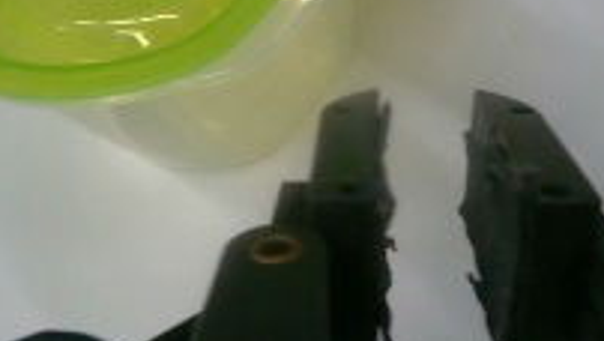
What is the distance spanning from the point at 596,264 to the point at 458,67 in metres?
0.11

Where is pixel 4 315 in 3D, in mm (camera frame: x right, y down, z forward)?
(-74, 36, 172)

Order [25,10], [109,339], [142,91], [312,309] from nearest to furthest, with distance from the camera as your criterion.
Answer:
[312,309] < [142,91] < [25,10] < [109,339]

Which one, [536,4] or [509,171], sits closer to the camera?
[509,171]

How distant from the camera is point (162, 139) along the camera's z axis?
0.570ft

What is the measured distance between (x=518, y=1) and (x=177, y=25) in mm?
100

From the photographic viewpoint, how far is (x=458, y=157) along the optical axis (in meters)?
0.16

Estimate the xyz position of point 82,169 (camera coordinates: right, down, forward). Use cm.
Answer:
(-6.1, -0.1, 18.8)

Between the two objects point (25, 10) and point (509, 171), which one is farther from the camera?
point (25, 10)

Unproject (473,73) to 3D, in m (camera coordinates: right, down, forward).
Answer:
(0.046, -0.026, 0.170)

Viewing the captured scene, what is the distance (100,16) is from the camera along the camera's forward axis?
134 millimetres

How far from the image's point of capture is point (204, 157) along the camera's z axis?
17.4 cm

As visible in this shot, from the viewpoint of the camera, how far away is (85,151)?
191 millimetres

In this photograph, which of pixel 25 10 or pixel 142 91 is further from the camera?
pixel 25 10

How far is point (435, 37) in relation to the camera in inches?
6.99

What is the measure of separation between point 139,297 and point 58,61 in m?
0.06

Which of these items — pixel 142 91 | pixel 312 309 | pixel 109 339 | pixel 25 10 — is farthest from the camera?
pixel 109 339

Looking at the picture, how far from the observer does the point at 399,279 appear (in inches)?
5.87

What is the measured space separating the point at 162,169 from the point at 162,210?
13 mm

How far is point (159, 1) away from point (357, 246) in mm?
77

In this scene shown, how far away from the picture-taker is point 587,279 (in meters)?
0.07

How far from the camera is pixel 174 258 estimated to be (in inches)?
6.57

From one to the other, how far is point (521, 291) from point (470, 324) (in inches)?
2.69
